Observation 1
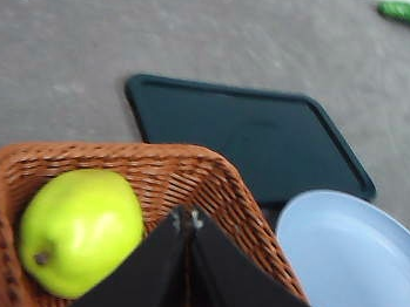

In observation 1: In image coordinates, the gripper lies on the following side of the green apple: right.
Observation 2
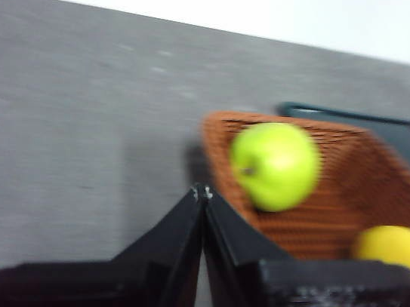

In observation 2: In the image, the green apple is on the right.
